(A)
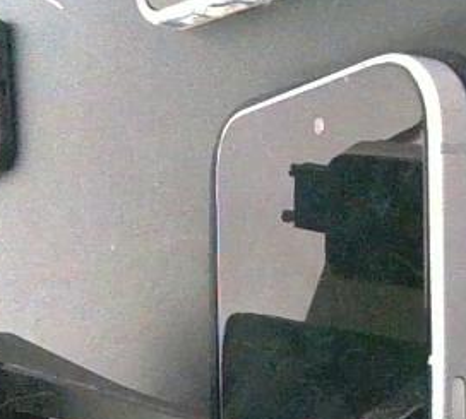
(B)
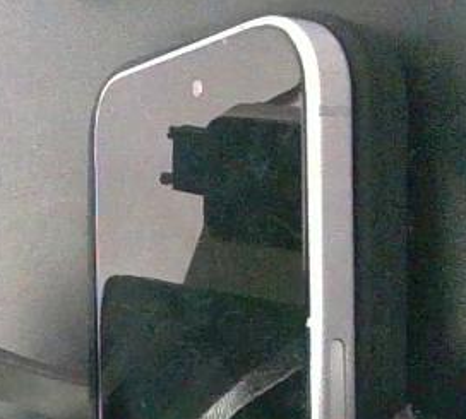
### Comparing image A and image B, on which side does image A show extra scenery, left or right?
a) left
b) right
a) left

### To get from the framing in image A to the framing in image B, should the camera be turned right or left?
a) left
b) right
b) right

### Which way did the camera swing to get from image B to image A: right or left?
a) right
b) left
b) left

